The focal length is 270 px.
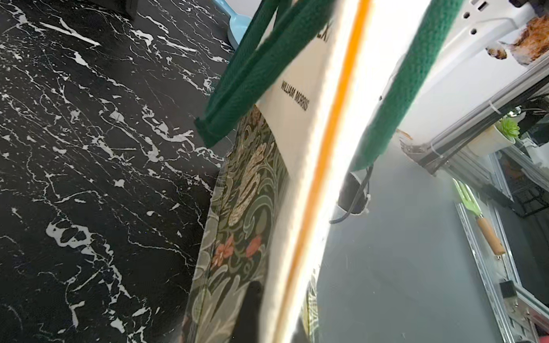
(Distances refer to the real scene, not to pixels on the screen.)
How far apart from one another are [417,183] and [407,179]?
35 mm

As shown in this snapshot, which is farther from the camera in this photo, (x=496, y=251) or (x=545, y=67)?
(x=496, y=251)

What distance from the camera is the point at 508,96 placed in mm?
543

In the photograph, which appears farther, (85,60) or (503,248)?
(503,248)

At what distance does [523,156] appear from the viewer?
98.8cm

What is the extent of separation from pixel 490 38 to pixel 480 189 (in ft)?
2.144

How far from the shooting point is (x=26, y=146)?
0.290 m

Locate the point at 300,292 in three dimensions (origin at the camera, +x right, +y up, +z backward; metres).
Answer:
(0.006, -0.028, -0.070)

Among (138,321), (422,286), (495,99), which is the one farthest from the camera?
(495,99)

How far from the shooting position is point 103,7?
0.440 m

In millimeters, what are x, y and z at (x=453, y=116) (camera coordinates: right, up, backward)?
(425, 126, -631)

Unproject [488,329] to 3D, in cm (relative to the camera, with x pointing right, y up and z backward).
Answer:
(38.4, -26.3, -51.3)

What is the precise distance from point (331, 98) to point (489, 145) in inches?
38.08

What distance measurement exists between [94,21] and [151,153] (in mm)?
261

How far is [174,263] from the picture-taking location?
0.310 metres

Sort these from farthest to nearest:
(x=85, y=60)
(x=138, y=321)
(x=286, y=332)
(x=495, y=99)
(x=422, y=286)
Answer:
1. (x=495, y=99)
2. (x=422, y=286)
3. (x=85, y=60)
4. (x=138, y=321)
5. (x=286, y=332)

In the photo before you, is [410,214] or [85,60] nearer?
[85,60]

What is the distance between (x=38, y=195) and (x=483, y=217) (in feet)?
2.904

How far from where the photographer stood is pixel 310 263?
7.0 centimetres

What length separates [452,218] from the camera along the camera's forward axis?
2.125 ft

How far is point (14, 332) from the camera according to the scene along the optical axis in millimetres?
227

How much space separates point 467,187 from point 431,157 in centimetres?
16.4

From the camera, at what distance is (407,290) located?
0.461m
